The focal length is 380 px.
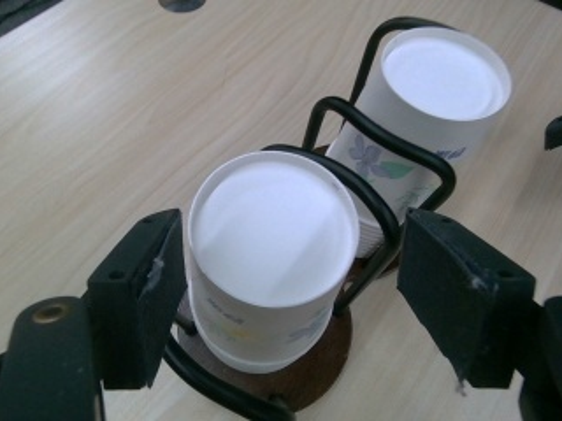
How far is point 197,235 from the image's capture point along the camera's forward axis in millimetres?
111

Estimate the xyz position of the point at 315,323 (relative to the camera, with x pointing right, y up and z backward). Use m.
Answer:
(0.012, -0.041, -0.139)

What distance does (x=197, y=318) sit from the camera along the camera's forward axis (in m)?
0.160

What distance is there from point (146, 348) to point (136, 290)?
0.041ft

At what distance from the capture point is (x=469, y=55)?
0.557 ft

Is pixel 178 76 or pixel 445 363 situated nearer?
pixel 445 363

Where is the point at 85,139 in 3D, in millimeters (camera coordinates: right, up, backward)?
(-156, 57, -293)

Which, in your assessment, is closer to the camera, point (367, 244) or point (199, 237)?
point (199, 237)

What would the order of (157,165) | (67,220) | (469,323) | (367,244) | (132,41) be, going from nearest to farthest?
(469,323) → (367,244) → (67,220) → (157,165) → (132,41)

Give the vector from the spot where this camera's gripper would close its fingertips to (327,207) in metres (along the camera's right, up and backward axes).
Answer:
(0.013, 0.008, -0.015)

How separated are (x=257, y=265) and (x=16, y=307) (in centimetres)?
20.3

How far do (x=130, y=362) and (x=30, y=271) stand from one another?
0.726ft

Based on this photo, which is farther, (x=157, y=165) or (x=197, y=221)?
(x=157, y=165)

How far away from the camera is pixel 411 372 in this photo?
241 millimetres

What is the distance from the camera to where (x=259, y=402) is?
11.2 centimetres

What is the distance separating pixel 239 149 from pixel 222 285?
205mm

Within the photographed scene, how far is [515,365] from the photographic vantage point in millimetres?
73

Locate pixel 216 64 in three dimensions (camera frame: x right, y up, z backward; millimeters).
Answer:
(-59, 133, -342)

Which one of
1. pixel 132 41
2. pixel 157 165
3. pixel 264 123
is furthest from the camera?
pixel 132 41

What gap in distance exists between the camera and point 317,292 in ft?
0.376

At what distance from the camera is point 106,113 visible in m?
0.306

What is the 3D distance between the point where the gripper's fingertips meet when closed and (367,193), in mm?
46

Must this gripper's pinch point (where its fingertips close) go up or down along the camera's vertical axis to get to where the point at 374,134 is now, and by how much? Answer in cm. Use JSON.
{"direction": "up", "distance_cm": 3.8}

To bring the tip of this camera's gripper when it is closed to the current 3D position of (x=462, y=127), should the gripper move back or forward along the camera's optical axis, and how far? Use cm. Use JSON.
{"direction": "forward", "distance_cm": 3.8}

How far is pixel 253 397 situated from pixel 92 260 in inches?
7.23

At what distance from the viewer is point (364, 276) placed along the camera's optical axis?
0.599 feet

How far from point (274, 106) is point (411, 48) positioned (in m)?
0.168
